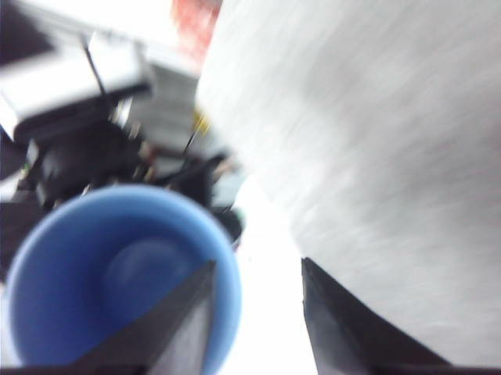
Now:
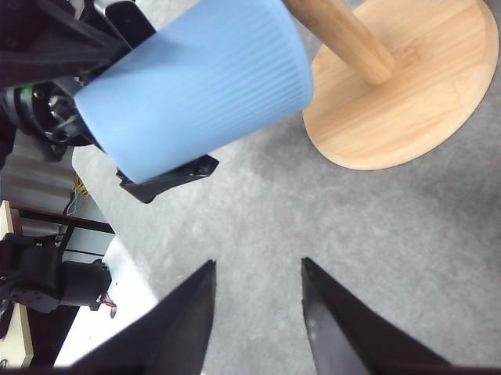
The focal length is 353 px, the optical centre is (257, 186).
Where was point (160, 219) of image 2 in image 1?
[294, 167]
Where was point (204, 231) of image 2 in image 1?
[354, 185]
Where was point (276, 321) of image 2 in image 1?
[475, 312]
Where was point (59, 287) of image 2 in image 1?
hidden
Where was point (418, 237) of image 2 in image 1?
out of view
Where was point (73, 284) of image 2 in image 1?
hidden
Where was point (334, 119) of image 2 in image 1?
out of view
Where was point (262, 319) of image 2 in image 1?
[450, 306]
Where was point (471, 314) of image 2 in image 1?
out of view
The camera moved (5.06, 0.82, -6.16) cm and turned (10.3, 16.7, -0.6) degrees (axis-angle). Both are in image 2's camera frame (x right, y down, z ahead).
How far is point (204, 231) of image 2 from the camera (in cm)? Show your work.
Match in image 1: (354, 185)
Lens distortion: small
Corrected for the turn = (354, 185) rotated by (-10.3, -16.7, 0.6) degrees = (249, 249)
Shift in x = 249 - 204 = 45 px
Pixels from centre = 249 - 257 = -8 px
Depth = (focal length * move right - pixels from centre * move ahead) / shift = (353 * 5.06 - (-8) * (-6.16)) / 45 = (1786.18 - 49.28) / 45 = 1736.9 / 45 = 38.6 cm
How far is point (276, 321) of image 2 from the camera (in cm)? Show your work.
Match in image 1: (475, 312)
Lens distortion: small
Corrected for the turn = (475, 312) rotated by (-10.3, -16.7, 0.6) degrees = (361, 370)
Shift in x = 361 - 276 = 85 px
Pixels from centre = 361 - 257 = 104 px
Depth = (focal length * move right - pixels from centre * move ahead) / shift = (353 * 5.06 - 104 * (-6.16)) / 85 = (1786.18 - (-640.64)) / 85 = 2426.82 / 85 = 28.6 cm
